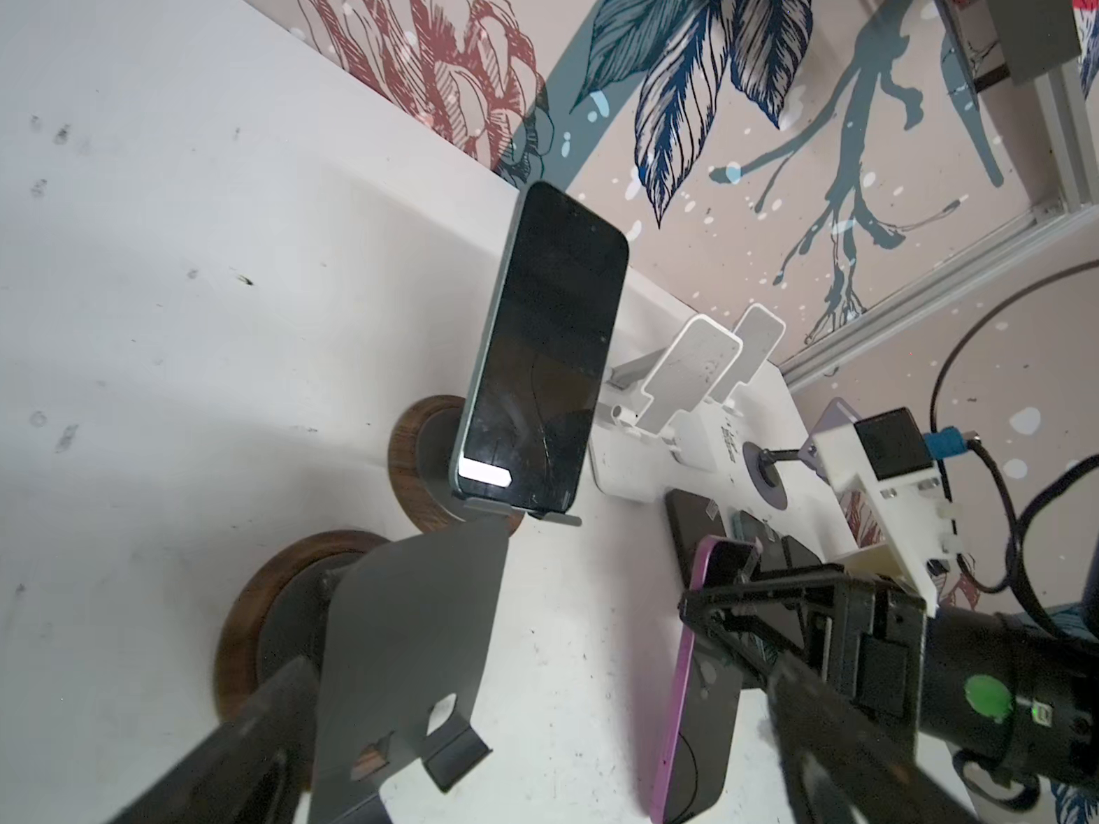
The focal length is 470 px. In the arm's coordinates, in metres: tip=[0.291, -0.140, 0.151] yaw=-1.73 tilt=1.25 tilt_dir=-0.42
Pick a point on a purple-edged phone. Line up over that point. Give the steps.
Purple-edged phone: at (708, 683)
Where the gripper would land: (355, 737)
Offset right in the image ≈ 0.190 m
Offset up in the image ≈ 0.036 m
Image right, in the arm's axes = (cos(yaw), sin(yaw)) = (cos(-1.73), sin(-1.73)) = (-0.159, -0.987)
Image up, in the arm's axes = (-sin(yaw), cos(yaw)) = (0.987, -0.159)
Move = offset right * image right + offset up * image up = 0.190 * (-0.159, -0.987) + 0.036 * (0.987, -0.159) = (0.005, -0.193) m
New position = tip + move = (0.291, -0.140) + (0.005, -0.193) = (0.296, -0.333) m
Length of the move = sqrt(0.005^2 + (-0.193)^2) = 0.193 m
Lined up to begin with (within 0.02 m)? 0.193 >= 0.02, so no
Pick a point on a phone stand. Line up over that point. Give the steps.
Phone stand: at (428, 423)
Where the gripper would land: (355, 737)
Offset right in the image ≈ 0.021 m
Offset up in the image ≈ 0.150 m
Image right, in the arm's axes = (cos(yaw), sin(yaw)) = (cos(-1.73), sin(-1.73)) = (-0.159, -0.987)
Image up, in the arm's axes = (-sin(yaw), cos(yaw)) = (0.987, -0.159)
Move = offset right * image right + offset up * image up = 0.021 * (-0.159, -0.987) + 0.150 * (0.987, -0.159) = (0.145, -0.045) m
New position = tip + move = (0.291, -0.140) + (0.145, -0.045) = (0.436, -0.185) m
Length of the move = sqrt(0.145^2 + (-0.045)^2) = 0.152 m
Lined up to begin with (within 0.02 m)? 0.152 >= 0.02, so no
